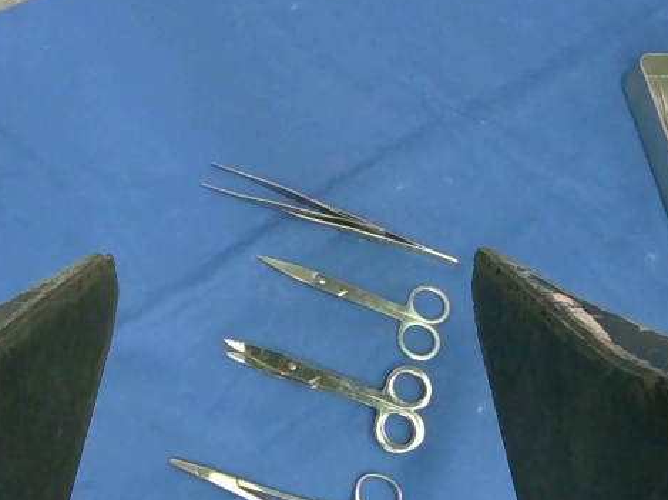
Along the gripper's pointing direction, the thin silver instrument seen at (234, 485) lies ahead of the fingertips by 1.5 centimetres.
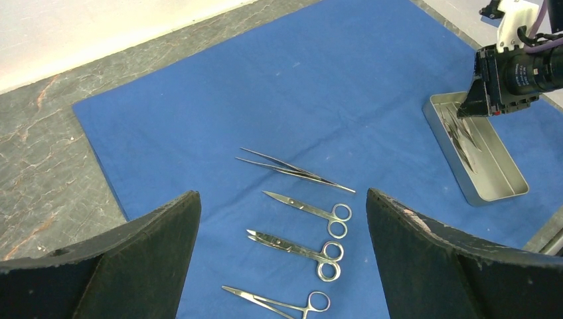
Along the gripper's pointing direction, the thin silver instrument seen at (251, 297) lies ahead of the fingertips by 1.7 centimetres.
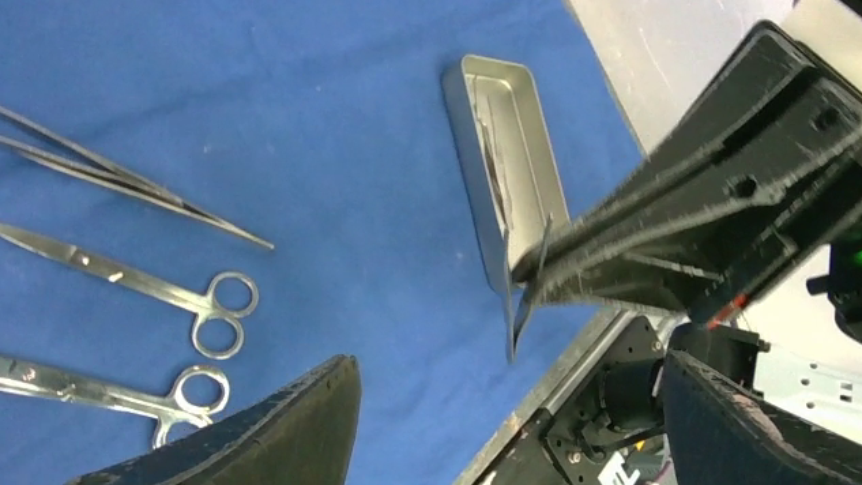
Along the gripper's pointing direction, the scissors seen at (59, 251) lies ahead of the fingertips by 12.4 centimetres.
